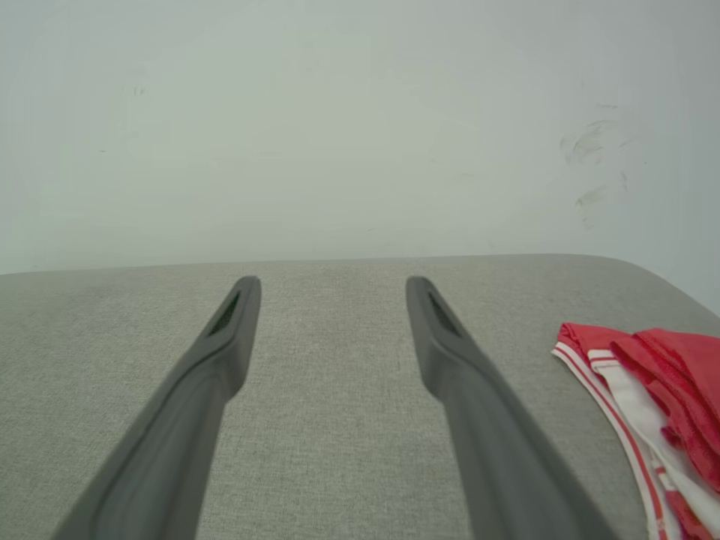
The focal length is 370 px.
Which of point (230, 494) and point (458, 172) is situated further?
point (458, 172)

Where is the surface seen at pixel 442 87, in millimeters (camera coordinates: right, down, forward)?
(128, -287, 579)

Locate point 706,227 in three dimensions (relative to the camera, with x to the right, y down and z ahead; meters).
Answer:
(0.606, -0.074, 0.664)

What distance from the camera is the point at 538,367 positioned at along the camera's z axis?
29.9 centimetres

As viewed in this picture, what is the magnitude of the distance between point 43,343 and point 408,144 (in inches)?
22.32

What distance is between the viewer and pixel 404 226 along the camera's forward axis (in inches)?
26.74

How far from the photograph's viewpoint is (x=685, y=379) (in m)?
0.23

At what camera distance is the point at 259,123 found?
0.61m

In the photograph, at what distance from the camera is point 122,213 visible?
685 mm

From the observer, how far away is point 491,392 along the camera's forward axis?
0.07 m

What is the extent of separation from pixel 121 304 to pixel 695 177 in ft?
2.92

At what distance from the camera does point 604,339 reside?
296mm

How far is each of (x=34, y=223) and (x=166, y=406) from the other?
928 millimetres

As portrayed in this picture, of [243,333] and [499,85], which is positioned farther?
[499,85]

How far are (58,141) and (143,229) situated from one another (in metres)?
0.22

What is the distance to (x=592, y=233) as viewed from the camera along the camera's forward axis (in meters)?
0.68

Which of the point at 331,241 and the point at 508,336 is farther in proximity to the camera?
the point at 331,241
